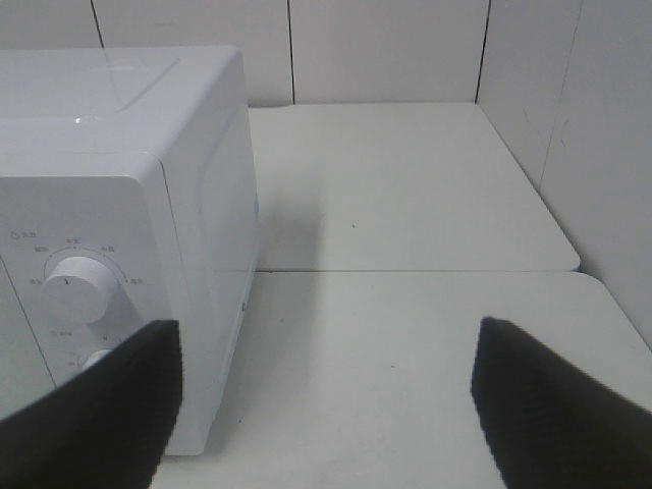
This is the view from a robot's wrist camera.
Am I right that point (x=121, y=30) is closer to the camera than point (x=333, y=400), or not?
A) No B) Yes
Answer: A)
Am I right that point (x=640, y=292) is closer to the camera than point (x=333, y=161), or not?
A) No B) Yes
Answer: B)
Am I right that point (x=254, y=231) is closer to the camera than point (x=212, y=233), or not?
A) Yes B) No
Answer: B)
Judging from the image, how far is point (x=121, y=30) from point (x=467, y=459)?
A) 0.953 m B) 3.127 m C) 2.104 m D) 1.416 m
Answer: A)
